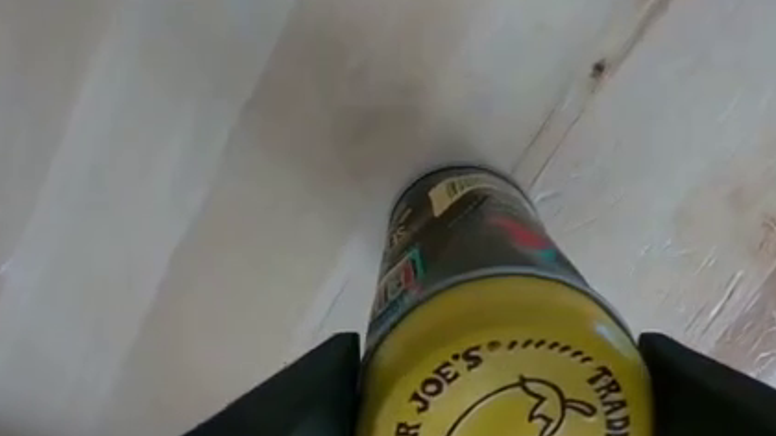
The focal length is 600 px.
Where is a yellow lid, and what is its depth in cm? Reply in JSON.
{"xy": [505, 427], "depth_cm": 9.2}
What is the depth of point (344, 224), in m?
0.195
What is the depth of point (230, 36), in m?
0.174
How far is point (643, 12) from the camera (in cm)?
17.6
